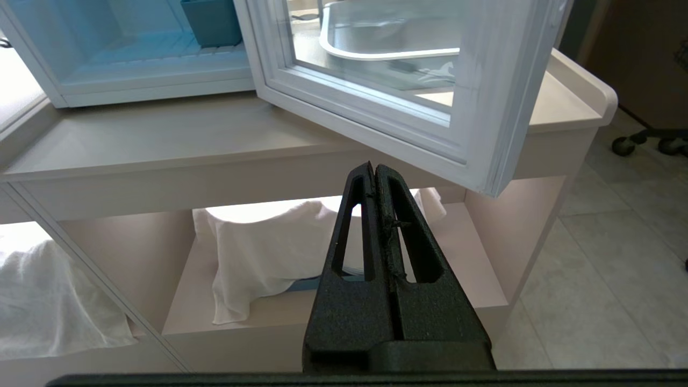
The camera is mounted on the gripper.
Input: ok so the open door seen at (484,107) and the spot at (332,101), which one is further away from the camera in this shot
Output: spot at (332,101)
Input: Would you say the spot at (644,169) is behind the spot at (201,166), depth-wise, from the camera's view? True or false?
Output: True
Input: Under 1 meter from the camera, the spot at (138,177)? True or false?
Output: True
